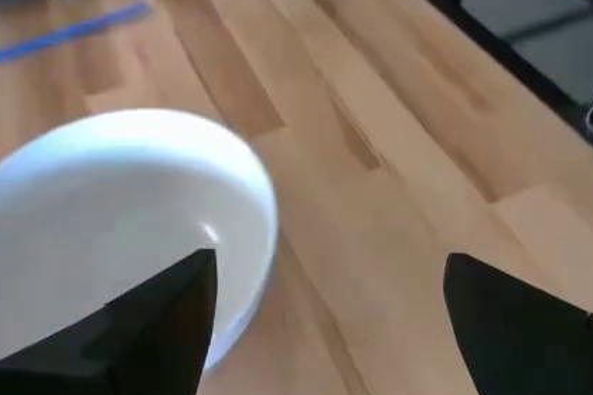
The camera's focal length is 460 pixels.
What 3D move, in the hand's own frame, puts the fingertips on the blue stick at <136, 9>, in inches? No need to be exact. Number only. Count right and up and forward as positive.

(-7, 3, 15)

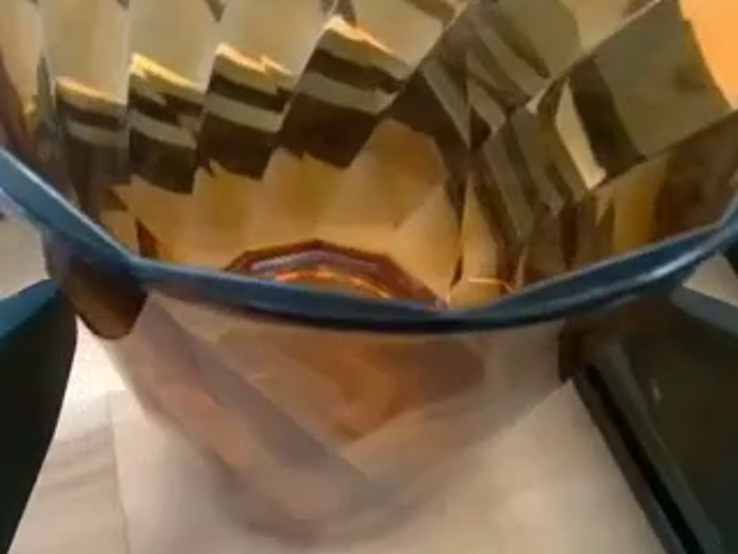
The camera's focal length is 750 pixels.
What 3D move, in the hand's own frame, puts the fingertips on the amber faceted cup, in inches? No need to be exact. Number only. Use signs: + is right and up and forward.

(0, 1, 2)

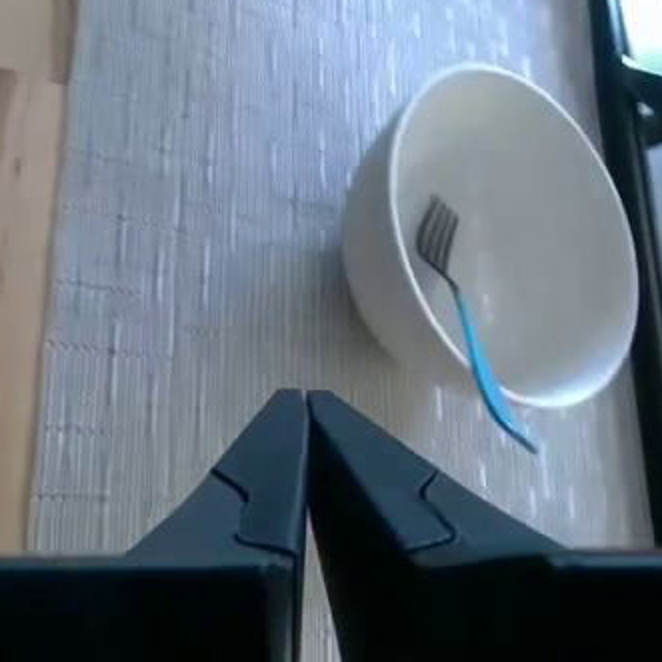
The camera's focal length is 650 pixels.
What 3D move, in the hand's own frame, puts the fingertips on the woven placemat at <263, 45>, in inches? No need to be exact. Number only. Count right and up and forward as positive.

(0, 2, 10)

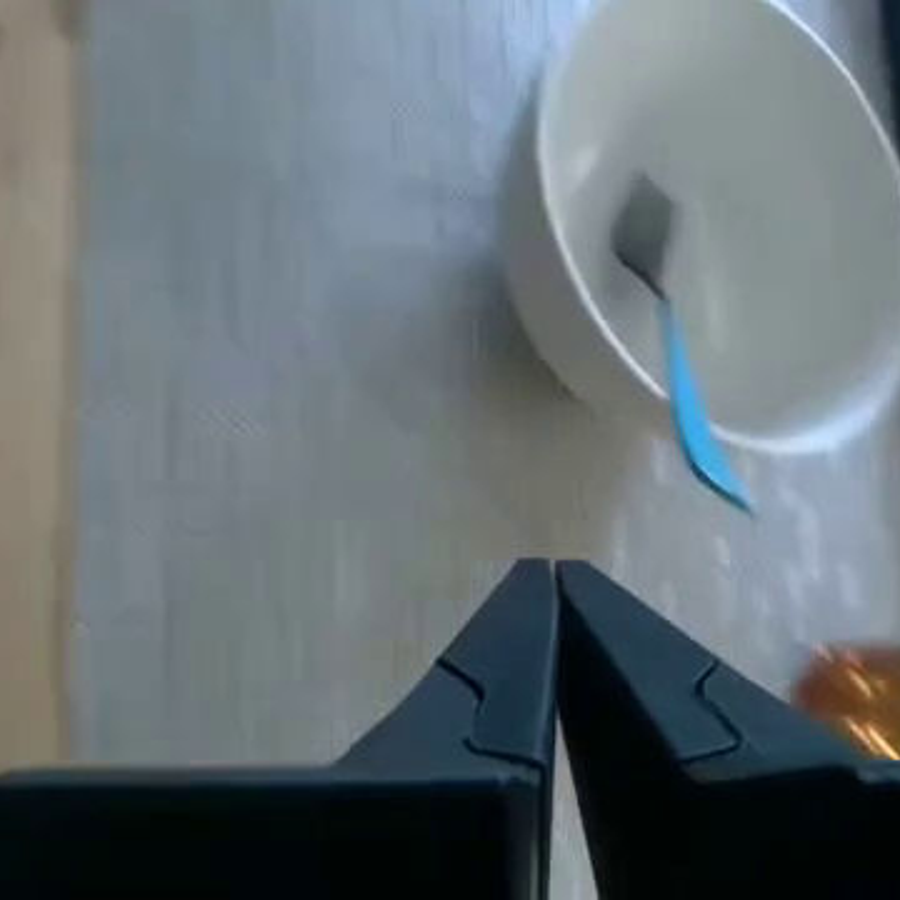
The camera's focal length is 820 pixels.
What 3D move, in the hand's own frame, puts the fingertips on the blue-handled utensil, in inches? No need to be exact. Number only. Count right and up and forward as positive.

(2, 1, 9)

